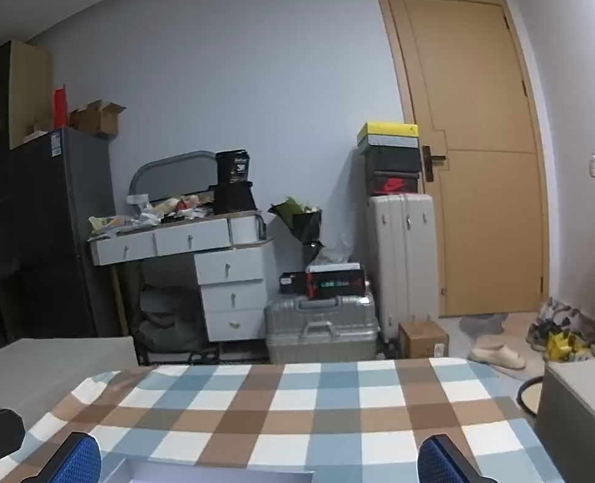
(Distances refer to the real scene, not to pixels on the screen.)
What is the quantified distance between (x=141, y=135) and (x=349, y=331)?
1790 millimetres

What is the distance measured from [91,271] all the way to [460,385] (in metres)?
2.023

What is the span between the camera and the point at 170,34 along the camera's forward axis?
2221mm

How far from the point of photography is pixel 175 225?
182.2 centimetres

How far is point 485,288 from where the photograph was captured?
2.169 m

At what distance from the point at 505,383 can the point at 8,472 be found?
152.9 centimetres

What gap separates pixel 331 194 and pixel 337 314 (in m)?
0.882

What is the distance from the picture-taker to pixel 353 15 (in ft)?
6.924

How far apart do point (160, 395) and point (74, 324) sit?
1750 millimetres

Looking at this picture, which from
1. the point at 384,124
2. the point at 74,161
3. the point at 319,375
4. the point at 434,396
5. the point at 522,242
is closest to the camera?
the point at 434,396

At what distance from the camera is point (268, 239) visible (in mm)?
2068

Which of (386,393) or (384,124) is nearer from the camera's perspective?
(386,393)

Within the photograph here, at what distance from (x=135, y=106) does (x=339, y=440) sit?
2.467 metres

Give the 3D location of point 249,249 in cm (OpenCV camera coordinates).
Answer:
(-23.0, 3.7, 182.0)

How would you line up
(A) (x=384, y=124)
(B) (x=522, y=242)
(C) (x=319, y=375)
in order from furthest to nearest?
(B) (x=522, y=242) → (A) (x=384, y=124) → (C) (x=319, y=375)

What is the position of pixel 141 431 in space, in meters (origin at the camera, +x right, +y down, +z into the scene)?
(-0.215, 0.255, 0.443)

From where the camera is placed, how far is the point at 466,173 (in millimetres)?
2126

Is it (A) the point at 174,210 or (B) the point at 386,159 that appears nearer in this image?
(B) the point at 386,159

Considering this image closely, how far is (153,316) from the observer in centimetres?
202.2

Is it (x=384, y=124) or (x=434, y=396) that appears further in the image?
(x=384, y=124)

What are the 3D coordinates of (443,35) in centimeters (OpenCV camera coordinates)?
(93.4, -136.2, 206.1)

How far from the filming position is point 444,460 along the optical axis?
0.087m

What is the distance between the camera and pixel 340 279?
1.558 m
